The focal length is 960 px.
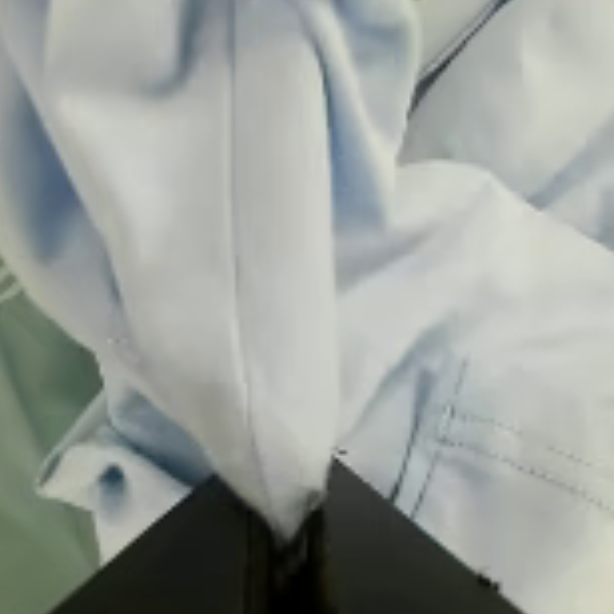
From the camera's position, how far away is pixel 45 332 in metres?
0.218

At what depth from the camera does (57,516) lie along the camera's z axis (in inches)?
9.09

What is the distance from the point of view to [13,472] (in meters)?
0.223

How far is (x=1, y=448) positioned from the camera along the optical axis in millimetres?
220

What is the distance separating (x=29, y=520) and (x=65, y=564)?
0.016 meters

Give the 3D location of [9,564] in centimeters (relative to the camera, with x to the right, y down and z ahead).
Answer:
(-7.2, 6.2, 22.9)

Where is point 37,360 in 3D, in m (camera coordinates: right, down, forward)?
(-0.062, 0.012, 0.219)

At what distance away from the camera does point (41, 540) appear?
0.231 meters

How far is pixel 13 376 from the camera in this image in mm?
217

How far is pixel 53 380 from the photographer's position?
0.222 m

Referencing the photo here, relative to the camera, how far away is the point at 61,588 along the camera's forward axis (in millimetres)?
237

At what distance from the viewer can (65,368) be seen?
22.3 centimetres

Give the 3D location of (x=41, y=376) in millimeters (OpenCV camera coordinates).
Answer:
(-61, 16, 220)
